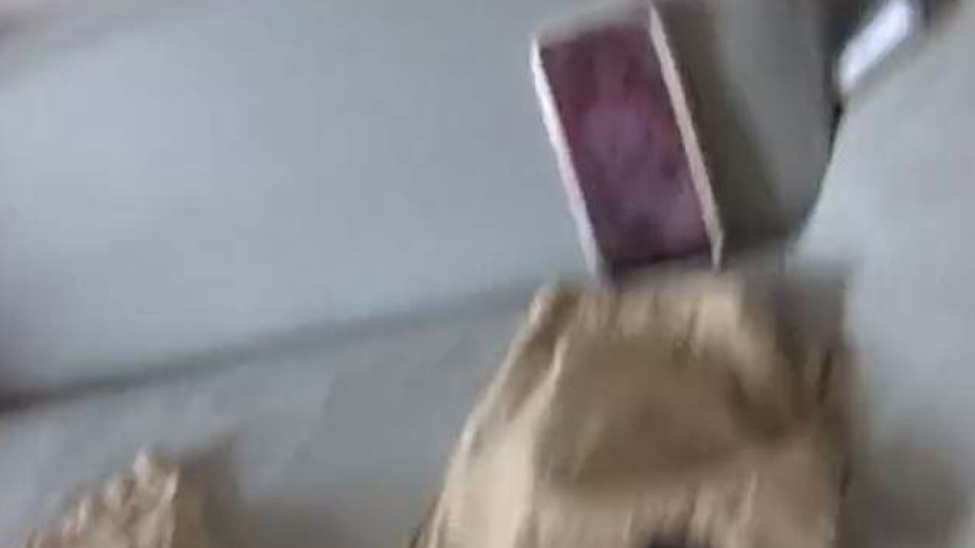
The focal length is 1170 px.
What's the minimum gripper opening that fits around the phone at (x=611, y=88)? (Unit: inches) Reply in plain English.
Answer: Width-wise, the phone at (x=611, y=88) comes in at 3.3 inches.
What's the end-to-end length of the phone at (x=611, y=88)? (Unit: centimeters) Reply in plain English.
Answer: At its longest, the phone at (x=611, y=88) measures roughly 15.8 centimeters.
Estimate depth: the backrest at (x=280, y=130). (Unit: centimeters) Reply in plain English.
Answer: The distance from the camera to the backrest at (x=280, y=130) is 77.2 centimeters.
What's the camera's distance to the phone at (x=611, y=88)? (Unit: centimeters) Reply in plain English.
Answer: The camera sees the phone at (x=611, y=88) at a depth of 67.3 centimeters.
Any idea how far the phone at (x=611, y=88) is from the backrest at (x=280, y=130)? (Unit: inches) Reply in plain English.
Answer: A string stretched from the phone at (x=611, y=88) to the backrest at (x=280, y=130) would measure 9.4 inches.
